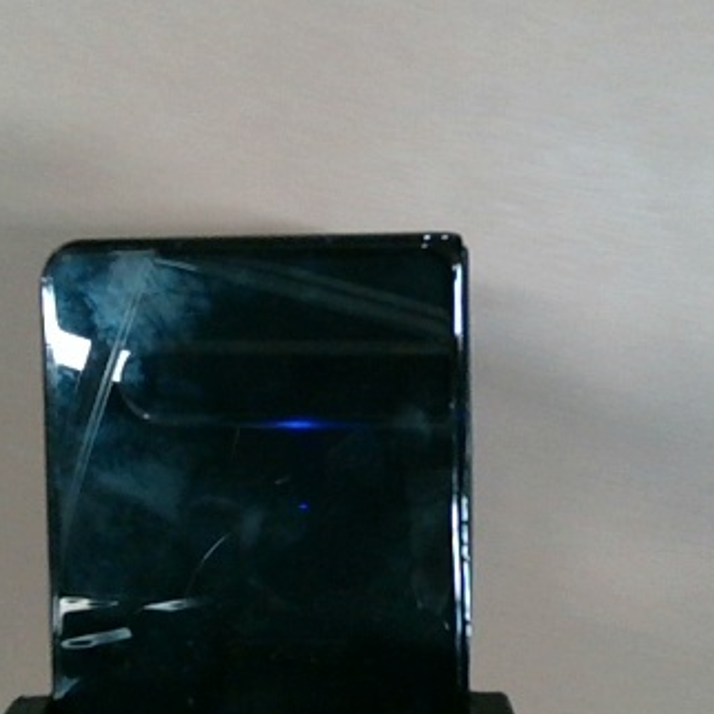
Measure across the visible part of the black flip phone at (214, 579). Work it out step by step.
Physical size ≈ 6.9 cm
Edge pixels: (51, 581), (468, 578)
Size in pixels = √((468 - 51)² + (581 - 578)²) = 417 px
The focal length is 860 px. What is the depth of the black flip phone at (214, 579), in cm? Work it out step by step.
Distance from the camera = focal length · physical size / size in pixels = 860 · 6.9 / 417 = 14.2 cm
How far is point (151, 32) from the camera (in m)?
0.174
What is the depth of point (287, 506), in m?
0.139
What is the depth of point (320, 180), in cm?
18.4
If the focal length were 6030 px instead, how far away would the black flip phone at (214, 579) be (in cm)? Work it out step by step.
Distance from the camera = focal length · physical size / size in pixels = 6030 · 6.9 / 417 = 99.8 cm
